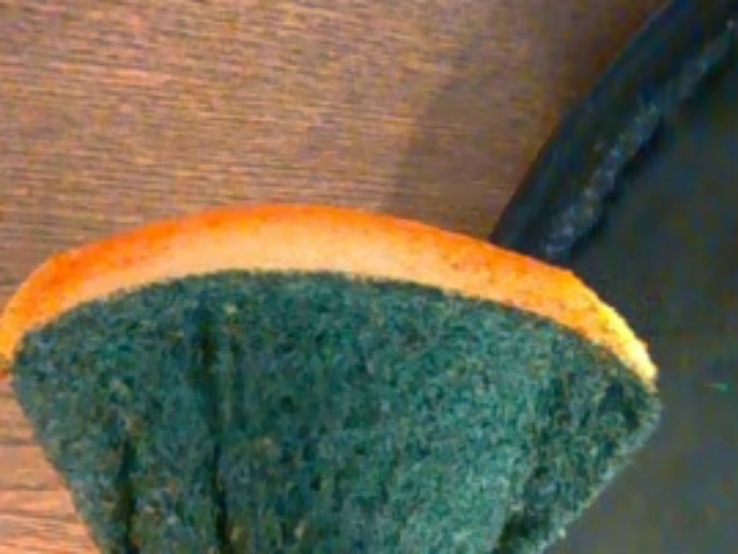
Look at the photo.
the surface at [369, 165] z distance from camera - 201 mm
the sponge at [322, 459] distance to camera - 68 mm
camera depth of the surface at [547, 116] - 208 mm
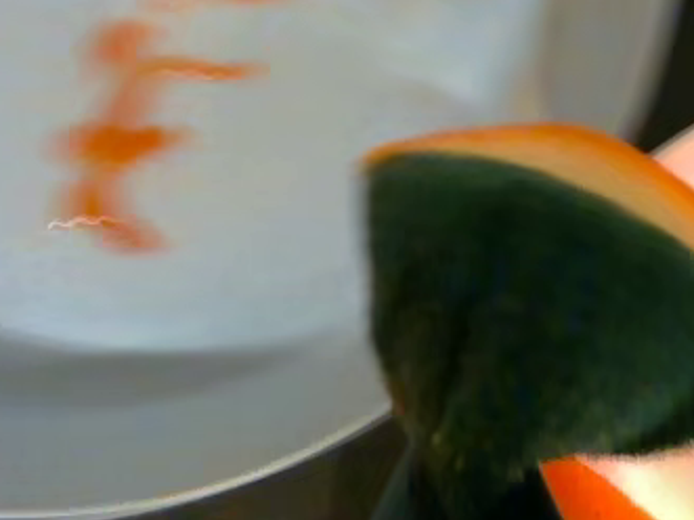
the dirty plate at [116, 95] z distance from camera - 135 mm
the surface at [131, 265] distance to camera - 135 mm
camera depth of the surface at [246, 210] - 130 mm
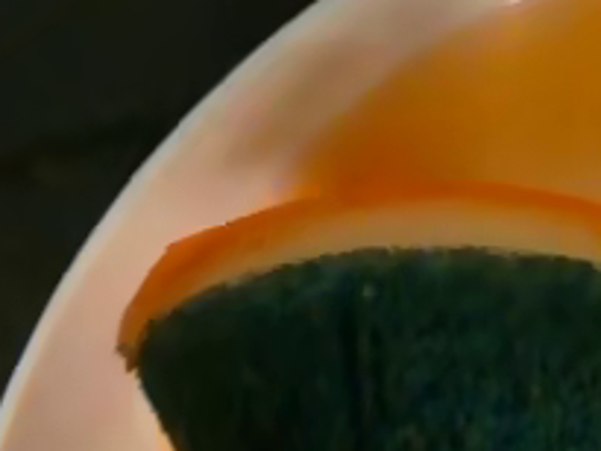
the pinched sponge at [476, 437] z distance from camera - 67 mm
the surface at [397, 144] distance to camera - 115 mm
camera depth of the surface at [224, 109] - 115 mm
